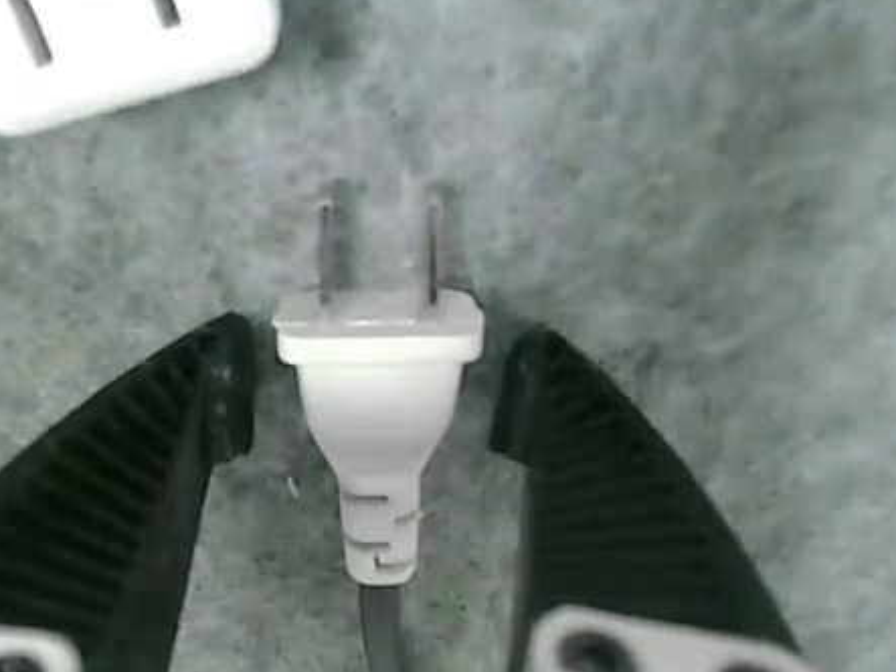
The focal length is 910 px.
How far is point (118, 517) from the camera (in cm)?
9.1
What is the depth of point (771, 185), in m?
0.109
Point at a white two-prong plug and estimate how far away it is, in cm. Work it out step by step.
Position in the image: (377, 355)
Edges: (282, 357), (454, 409)
Size in pixels = √((454 − 282)² + (409 − 357)²) = 180 px
Real size ≈ 2.1 cm
Depth = focal length × real size / size in pixels = 910 × 2.1 / 180 = 10.6 cm
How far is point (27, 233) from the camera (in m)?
0.107
